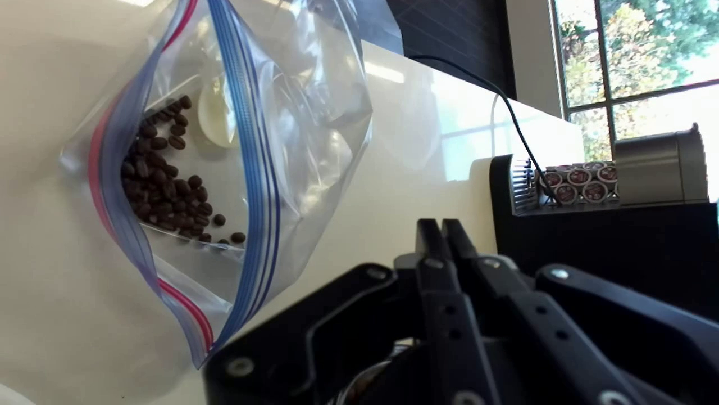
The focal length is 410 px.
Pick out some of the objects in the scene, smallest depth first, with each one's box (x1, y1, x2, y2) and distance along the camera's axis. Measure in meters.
brown coffee bean: [121, 162, 135, 177]; 0.240 m
brown coffee bean: [135, 160, 149, 179]; 0.247 m
brown coffee bean: [139, 124, 158, 139]; 0.252 m
brown coffee bean: [150, 168, 167, 185]; 0.254 m
brown coffee bean: [146, 151, 167, 168]; 0.255 m
brown coffee bean: [151, 137, 168, 150]; 0.256 m
brown coffee bean: [162, 182, 177, 199]; 0.258 m
brown coffee bean: [174, 179, 192, 196]; 0.267 m
brown coffee bean: [197, 202, 213, 217]; 0.281 m
clear plastic zip bag: [61, 0, 372, 367]; 0.296 m

